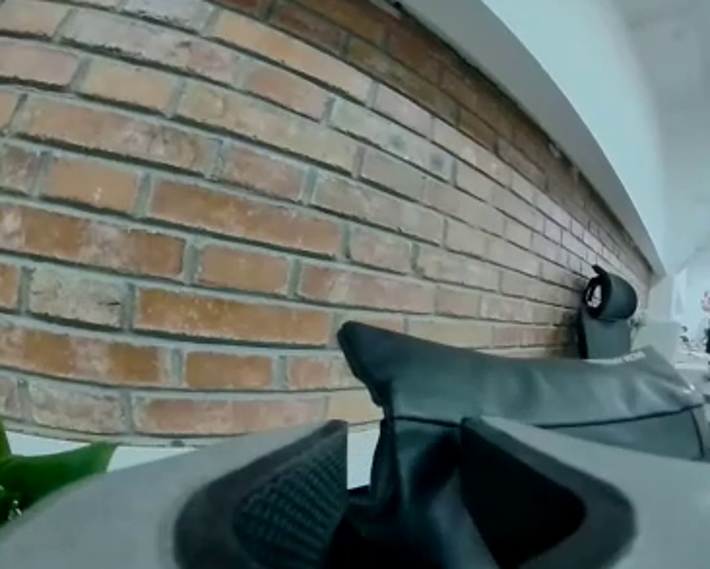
- Pixel [239, 369] — depth in cm? No need to be exact. Reply in plain English.
- The depth is 34 centimeters.
- Pixel [654, 140] — depth in cm? No need to be exact. Reply in plain English.
- The depth is 105 centimeters.
- Pixel [658, 189] — depth in cm? No need to be exact. Reply in plain English.
- The depth is 112 centimeters.
- Pixel [456, 484] — depth in cm? No need to be exact. Reply in plain English.
- The depth is 9 centimeters.
- Pixel [615, 61] — depth in cm? No need to be exact. Reply in plain English.
- The depth is 67 centimeters.
- Pixel [536, 26] — depth in cm? No need to be exact. Reply in plain English.
- The depth is 37 centimeters.
- Along the viewing direction, how far away is pixel [158, 385] in cm? No need to be exact. Reply in plain English.
- 30 centimeters, roughly.
